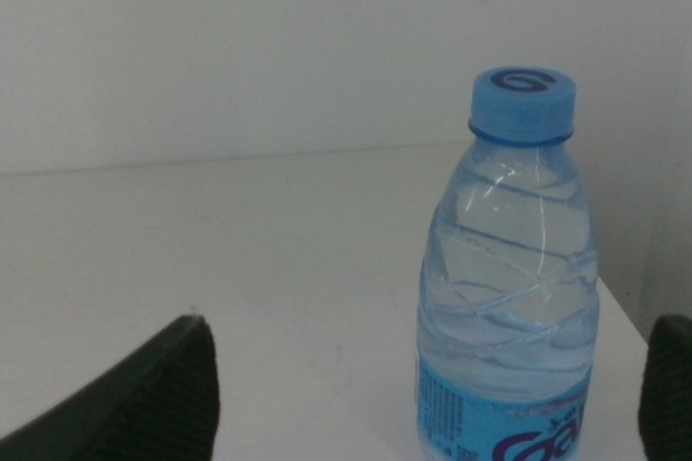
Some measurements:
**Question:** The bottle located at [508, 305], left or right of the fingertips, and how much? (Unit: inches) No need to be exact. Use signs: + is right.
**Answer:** 1

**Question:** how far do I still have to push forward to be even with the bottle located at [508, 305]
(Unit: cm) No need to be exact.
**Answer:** 9

